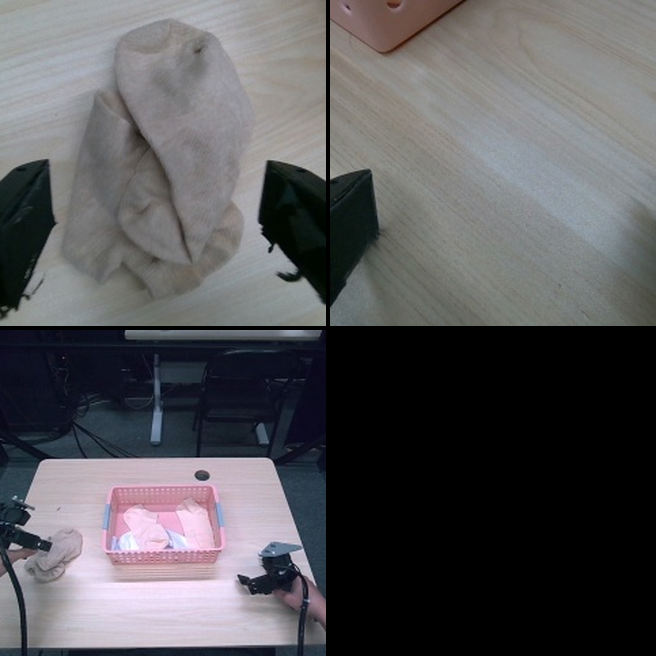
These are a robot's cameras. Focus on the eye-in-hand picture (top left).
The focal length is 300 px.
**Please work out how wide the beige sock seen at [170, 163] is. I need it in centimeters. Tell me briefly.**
The breadth of the beige sock seen at [170, 163] is about 10cm.

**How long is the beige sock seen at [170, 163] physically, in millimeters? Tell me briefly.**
The longest measurement of the beige sock seen at [170, 163] is around 164mm.

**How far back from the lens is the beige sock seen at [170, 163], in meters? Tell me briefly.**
The camera sees the beige sock seen at [170, 163] at a depth of 0.17m.

